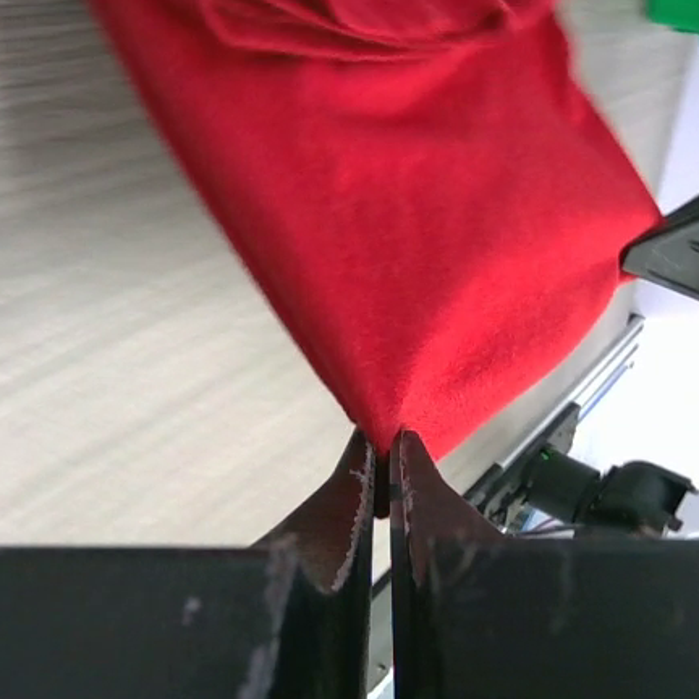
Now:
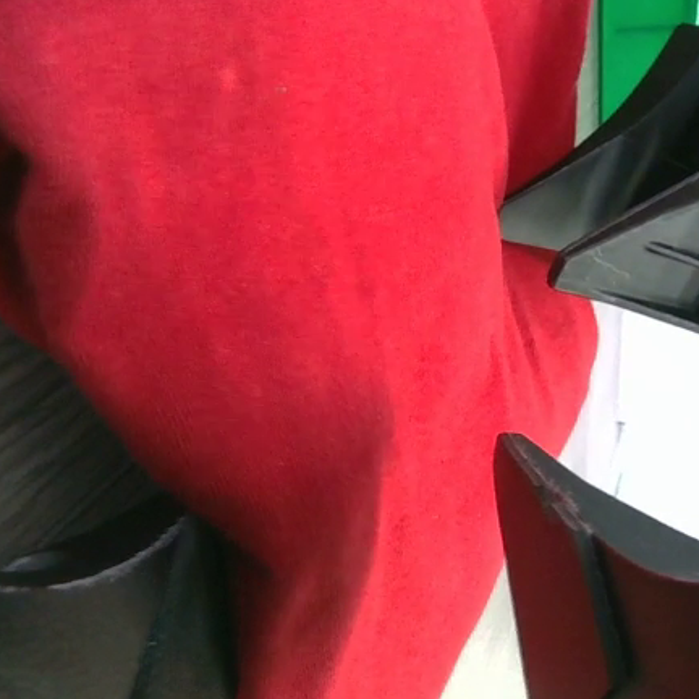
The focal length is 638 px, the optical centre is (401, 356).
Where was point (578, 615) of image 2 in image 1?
on the gripper
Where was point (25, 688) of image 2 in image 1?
on the gripper
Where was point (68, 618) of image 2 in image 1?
on the gripper
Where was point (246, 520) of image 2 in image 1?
on the gripper
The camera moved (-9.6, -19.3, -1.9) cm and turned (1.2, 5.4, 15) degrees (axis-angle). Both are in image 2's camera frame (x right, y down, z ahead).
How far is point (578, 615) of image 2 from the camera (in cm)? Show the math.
Same point in image 1: it moves with the camera, so can't triangulate
Depth: about 8.3 cm
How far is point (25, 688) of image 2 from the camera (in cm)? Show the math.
Same point in image 1: it moves with the camera, so can't triangulate
Depth: about 5.3 cm
